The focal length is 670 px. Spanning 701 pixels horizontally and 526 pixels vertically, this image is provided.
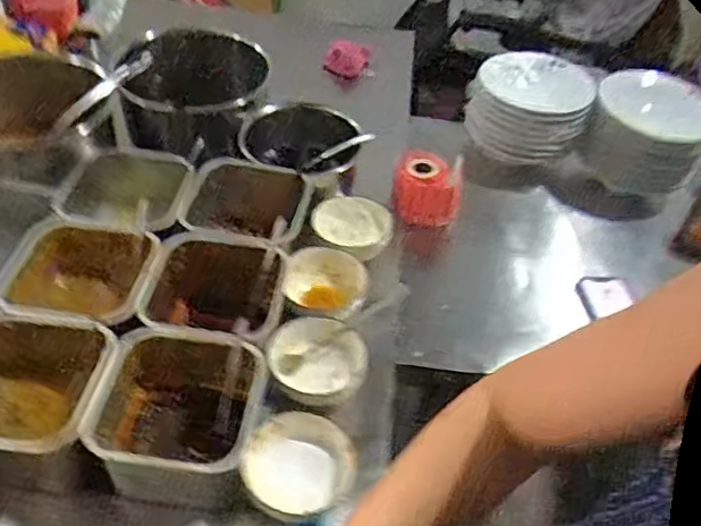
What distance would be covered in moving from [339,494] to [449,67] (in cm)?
222.3

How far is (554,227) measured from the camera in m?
1.124

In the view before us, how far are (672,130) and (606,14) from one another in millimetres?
1262

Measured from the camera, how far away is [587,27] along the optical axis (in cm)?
217.3

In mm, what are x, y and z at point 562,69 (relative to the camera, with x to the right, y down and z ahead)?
(377, -344, 1186)

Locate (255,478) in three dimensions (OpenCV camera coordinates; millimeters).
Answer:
(-102, 233, 719)

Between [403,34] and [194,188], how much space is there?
1002mm

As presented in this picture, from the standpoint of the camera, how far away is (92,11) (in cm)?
140.3

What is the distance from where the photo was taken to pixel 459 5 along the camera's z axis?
2.442 m

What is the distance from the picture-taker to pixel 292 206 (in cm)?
104.0

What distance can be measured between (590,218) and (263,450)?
2.369 ft

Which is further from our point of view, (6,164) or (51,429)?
(6,164)

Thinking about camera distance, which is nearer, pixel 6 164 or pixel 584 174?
pixel 6 164

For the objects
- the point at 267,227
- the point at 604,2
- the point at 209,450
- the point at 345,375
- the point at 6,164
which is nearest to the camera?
the point at 209,450

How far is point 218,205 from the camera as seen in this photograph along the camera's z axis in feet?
3.420

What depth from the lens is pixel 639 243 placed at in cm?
112.8

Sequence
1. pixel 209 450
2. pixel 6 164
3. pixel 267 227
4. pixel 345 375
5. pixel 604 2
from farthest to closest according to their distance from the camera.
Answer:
pixel 604 2 > pixel 267 227 > pixel 6 164 > pixel 345 375 > pixel 209 450

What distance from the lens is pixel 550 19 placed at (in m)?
2.155

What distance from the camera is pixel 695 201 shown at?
110.1cm

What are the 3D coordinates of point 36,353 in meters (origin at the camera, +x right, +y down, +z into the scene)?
(-0.348, 0.100, 0.740)

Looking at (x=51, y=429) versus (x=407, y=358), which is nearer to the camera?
(x=51, y=429)

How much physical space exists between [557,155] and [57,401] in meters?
0.854

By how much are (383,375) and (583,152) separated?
55.0 cm
